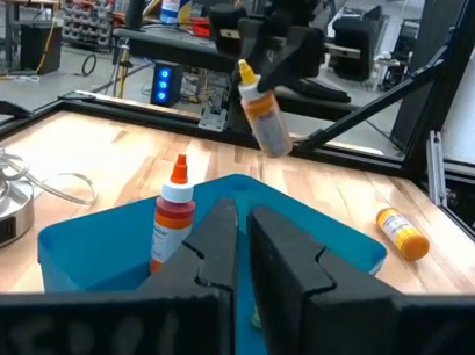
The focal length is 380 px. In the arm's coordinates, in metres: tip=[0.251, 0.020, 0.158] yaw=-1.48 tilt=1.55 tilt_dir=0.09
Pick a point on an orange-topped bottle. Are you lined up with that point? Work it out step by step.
Orange-topped bottle: at (177, 205)
Spot straight below the gripper: below the picture
Gap right in the picture ~ -0.021 m
Gap up in the picture ~ 0.185 m
Picture right, in the arm's axes = (cos(yaw), sin(yaw)) = (cos(-1.48), sin(-1.48)) = (0.091, -0.996)
Picture up, in the arm's axes = (-sin(yaw), cos(yaw)) = (0.996, 0.091)
Move = gap right * picture right + gap up * picture up = -0.021 * (0.091, -0.996) + 0.185 * (0.996, 0.091) = (0.182, 0.038) m
Target = tip + move = (0.251, 0.020) + (0.182, 0.038) = (0.433, 0.058) m
Length of the move = sqrt(0.182**2 + 0.038**2) = 0.186 m
Lined up (within 0.02 m)? 0.186 >= 0.02, so no
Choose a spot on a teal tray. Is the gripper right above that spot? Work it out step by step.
Teal tray: at (94, 246)
Spot straight below the gripper: below the picture
Gap right in the picture ~ -0.088 m
Gap up in the picture ~ 0.188 m
Picture right, in the arm's axes = (cos(yaw), sin(yaw)) = (cos(-1.48), sin(-1.48)) = (0.091, -0.996)
Picture up, in the arm's axes = (-sin(yaw), cos(yaw)) = (0.996, 0.091)
Move = gap right * picture right + gap up * picture up = -0.088 * (0.091, -0.996) + 0.188 * (0.996, 0.091) = (0.179, 0.105) m
Target = tip + move = (0.251, 0.020) + (0.179, 0.105) = (0.430, 0.125) m
Length of the move = sqrt(0.179**2 + 0.105**2) = 0.208 m
Lined up (within 0.02 m)? 0.208 >= 0.02, so no
